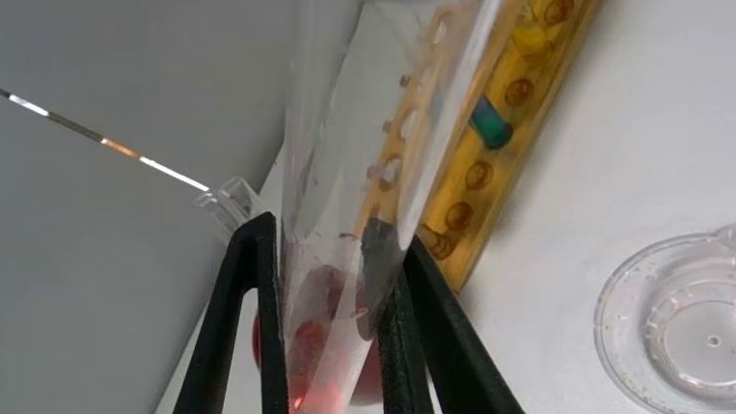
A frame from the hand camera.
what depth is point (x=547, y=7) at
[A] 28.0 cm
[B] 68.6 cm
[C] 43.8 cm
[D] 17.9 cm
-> C
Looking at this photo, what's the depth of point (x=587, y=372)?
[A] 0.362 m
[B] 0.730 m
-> A
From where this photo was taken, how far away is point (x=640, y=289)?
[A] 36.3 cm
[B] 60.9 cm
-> A
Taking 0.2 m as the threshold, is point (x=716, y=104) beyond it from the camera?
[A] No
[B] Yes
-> B
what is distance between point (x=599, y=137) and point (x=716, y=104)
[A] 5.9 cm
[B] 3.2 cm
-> A
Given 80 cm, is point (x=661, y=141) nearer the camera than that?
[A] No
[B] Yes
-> B
